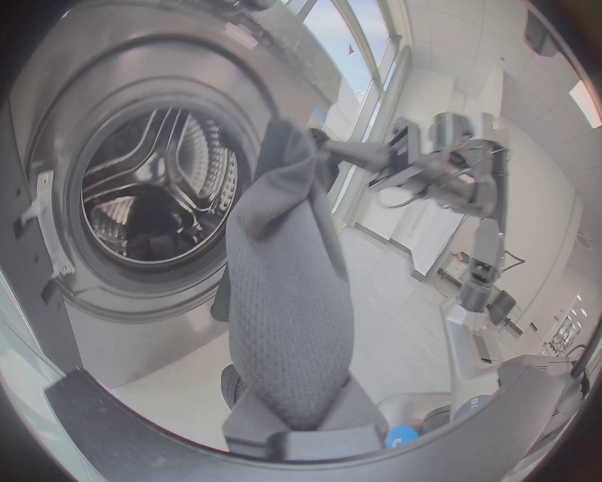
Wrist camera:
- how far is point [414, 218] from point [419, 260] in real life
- approx 84.6cm
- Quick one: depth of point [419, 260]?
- The camera is 162.3cm from point [419, 260].
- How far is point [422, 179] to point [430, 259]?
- They're about 183.5cm apart.
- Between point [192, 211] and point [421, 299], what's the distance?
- About 170.4cm.
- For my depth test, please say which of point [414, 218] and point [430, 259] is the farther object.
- Point [414, 218] sits farther back.
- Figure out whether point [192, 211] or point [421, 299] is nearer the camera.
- Point [192, 211] is closer to the camera.
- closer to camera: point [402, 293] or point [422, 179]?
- That's point [422, 179].
